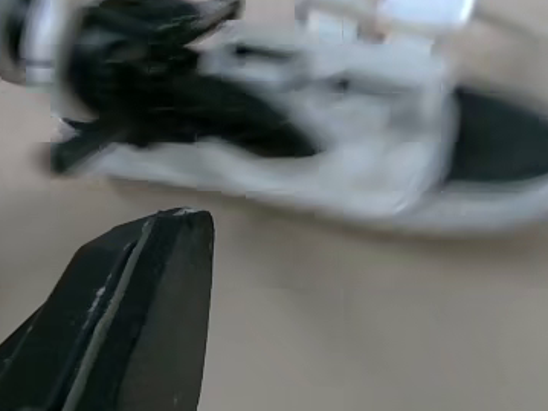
By my estimate, the sandal located at [361, 127] is 10 in from the camera.
Looking through the camera, the spot at [109, 283] is about 3 in away.
Comparing the spot at [161, 87] with the spot at [196, 391], the nearer to the camera is the spot at [196, 391].
